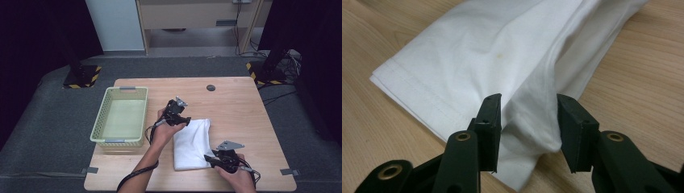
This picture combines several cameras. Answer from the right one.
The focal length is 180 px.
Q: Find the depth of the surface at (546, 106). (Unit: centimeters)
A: 8.9 cm.
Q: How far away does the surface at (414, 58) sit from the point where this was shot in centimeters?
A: 16.0 cm.
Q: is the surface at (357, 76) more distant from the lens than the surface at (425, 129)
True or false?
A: True.
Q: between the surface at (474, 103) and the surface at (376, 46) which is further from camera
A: The surface at (376, 46).
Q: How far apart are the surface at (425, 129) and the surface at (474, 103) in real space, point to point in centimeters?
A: 5.5 cm.
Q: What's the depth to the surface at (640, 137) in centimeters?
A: 11.5 cm.
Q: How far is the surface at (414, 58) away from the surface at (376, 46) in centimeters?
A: 9.1 cm.
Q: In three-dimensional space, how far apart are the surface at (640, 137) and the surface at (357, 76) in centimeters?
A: 26.7 cm.
